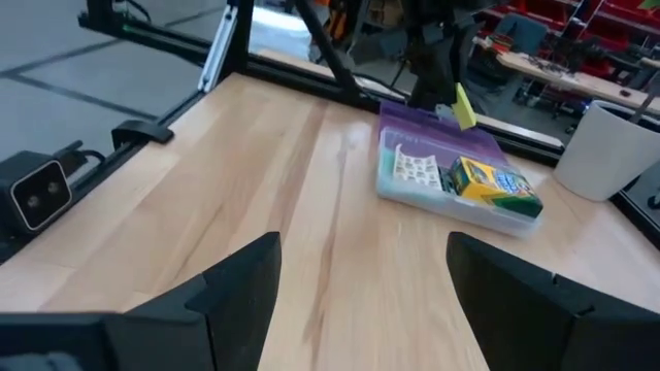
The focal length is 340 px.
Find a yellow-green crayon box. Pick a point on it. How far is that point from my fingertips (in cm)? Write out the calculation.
Where the fingertips would meet: at (364, 243), depth ≈ 10.9 cm
Yellow-green crayon box: at (487, 184), depth ≈ 40.8 cm
Forward = object depth − fingertip depth = 40.8 − 10.9 = 29.9 cm
Right of the fingertips ≈ 17.9 cm
Down from the fingertips ≈ -2.1 cm
Distance = √(forward² + right² + down²) = √(29.9² + 17.9² + (-2.1)²) = 34.9 cm
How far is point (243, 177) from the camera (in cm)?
37.7
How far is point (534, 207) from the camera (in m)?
0.402
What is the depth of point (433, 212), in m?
0.416
